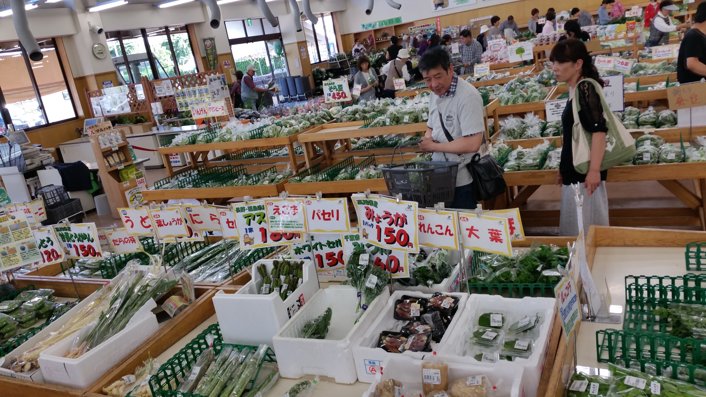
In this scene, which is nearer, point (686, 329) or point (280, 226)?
point (686, 329)

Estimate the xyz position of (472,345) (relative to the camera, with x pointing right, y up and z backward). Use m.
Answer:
(0.41, -0.51, -1.77)

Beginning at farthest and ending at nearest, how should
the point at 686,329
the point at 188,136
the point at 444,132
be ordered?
1. the point at 188,136
2. the point at 444,132
3. the point at 686,329

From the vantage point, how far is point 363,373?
5.83 ft

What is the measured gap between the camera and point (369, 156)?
5.17m

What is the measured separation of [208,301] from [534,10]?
12553 mm

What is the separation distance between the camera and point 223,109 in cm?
582

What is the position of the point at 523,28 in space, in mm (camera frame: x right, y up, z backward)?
(5186, 5173, -15492)

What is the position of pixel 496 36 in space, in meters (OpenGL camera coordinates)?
(3.01, 3.40, -10.70)

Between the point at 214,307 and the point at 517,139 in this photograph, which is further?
the point at 517,139

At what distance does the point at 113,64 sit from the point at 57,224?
9.83 m

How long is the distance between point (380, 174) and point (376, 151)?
75 centimetres

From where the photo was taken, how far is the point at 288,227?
2.28 meters

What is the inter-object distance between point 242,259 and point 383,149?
2.56 meters

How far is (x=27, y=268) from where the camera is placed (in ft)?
12.0

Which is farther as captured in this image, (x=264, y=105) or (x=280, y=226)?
(x=264, y=105)

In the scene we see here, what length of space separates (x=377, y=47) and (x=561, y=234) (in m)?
17.1

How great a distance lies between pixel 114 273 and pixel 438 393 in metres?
2.54

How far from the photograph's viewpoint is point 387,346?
1.76 m

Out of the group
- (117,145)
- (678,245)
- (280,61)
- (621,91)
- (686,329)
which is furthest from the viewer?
(280,61)

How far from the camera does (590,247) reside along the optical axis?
7.60 ft

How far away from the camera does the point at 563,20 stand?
11.0 metres

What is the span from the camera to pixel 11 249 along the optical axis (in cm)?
290
